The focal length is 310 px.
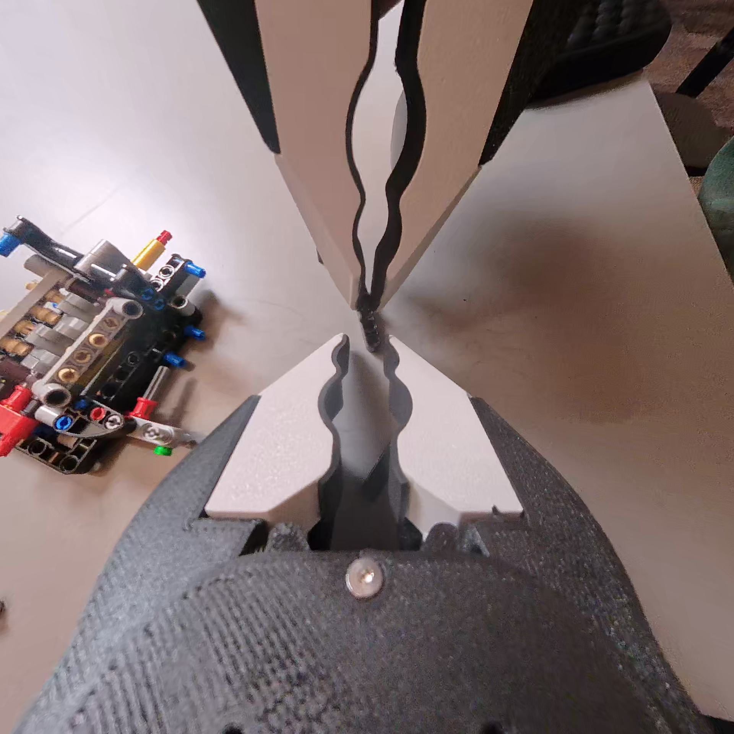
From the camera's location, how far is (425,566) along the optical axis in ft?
0.169

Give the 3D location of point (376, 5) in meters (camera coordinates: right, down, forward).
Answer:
(0.002, -0.078, 0.067)

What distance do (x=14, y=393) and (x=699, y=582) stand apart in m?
0.295

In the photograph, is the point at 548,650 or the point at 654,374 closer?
the point at 548,650

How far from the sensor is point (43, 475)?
13.5cm

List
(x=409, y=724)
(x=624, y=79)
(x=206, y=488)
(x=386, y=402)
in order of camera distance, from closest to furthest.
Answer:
1. (x=409, y=724)
2. (x=206, y=488)
3. (x=386, y=402)
4. (x=624, y=79)

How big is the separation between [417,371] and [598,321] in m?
0.131

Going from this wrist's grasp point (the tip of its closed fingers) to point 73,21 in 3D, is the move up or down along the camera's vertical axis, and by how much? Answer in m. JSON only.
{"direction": "up", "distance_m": 0.234}

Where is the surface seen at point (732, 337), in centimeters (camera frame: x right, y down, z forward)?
(20.2, -1.6, 17.0)

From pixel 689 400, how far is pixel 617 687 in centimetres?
18.1

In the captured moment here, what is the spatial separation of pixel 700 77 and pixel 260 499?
86.5 cm

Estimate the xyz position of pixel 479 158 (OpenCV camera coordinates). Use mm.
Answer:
(33, -61, 91)

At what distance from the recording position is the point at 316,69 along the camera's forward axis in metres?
0.073

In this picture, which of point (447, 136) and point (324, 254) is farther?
point (324, 254)

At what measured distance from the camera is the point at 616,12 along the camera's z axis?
0.716ft

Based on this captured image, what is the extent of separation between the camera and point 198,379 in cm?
15.1

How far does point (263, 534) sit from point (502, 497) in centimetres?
5.1

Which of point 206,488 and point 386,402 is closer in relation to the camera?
point 206,488

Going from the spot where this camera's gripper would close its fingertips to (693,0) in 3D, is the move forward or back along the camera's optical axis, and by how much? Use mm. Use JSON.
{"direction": "forward", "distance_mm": 1375}

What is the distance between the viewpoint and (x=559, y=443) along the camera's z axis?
0.150m

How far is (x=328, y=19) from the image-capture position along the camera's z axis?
6.7cm

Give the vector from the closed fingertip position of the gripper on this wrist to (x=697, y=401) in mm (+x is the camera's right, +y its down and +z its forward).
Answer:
(171, 32, 6)

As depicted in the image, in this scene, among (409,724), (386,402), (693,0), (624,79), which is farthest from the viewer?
(693,0)

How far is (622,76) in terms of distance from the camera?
0.755 feet

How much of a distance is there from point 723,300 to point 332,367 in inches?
9.11

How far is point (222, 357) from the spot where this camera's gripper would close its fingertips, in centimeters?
7.3

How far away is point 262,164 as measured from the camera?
192mm
